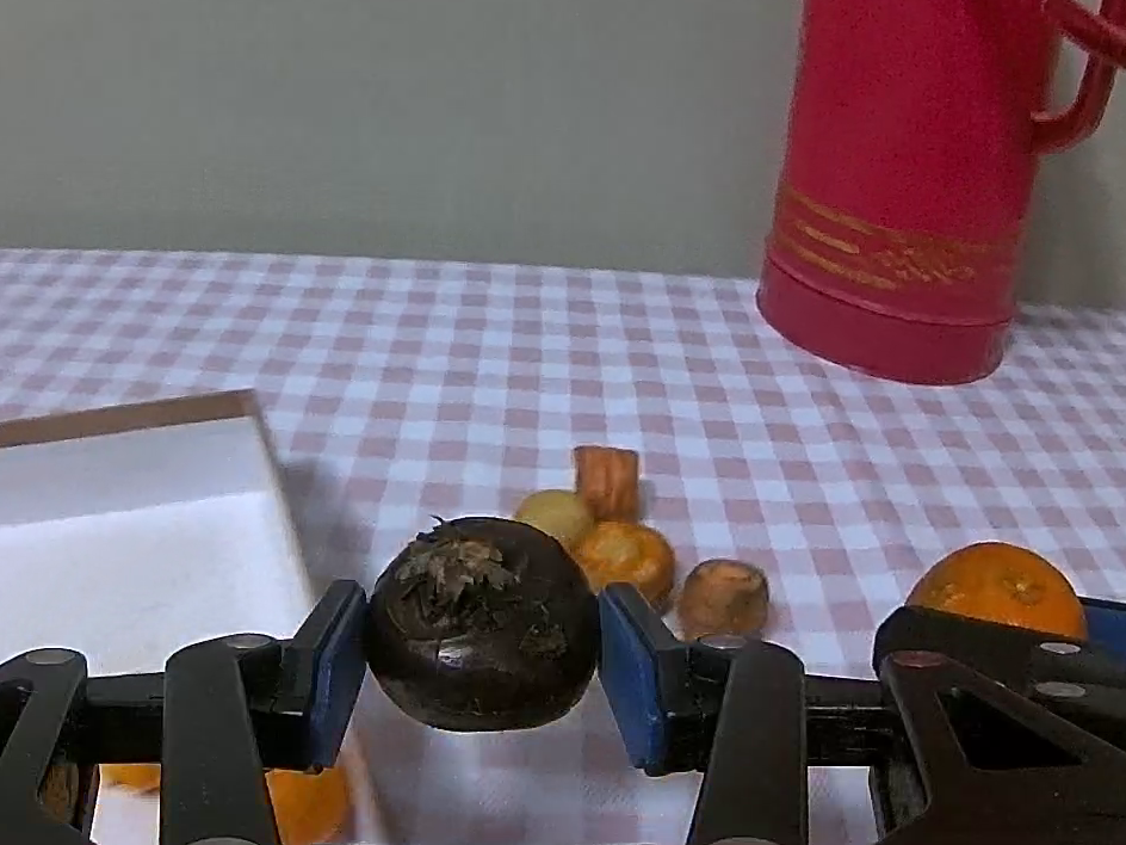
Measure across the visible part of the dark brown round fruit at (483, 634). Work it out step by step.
Physical span ≈ 3.5 cm
Opposite edges: (483, 518), (483, 732)
Span in pixels = 732 − 518 = 214 px
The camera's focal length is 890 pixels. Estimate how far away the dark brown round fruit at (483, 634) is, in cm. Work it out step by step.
Depth = focal length × physical span ÷ span in pixels = 890 × 3.5 ÷ 214 = 14.6 cm
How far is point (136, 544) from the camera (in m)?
0.30
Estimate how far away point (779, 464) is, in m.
0.37
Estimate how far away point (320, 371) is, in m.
0.43
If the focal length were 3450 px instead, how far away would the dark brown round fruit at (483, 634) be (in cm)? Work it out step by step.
Depth = focal length × physical span ÷ span in pixels = 3450 × 3.5 ÷ 214 = 56.4 cm
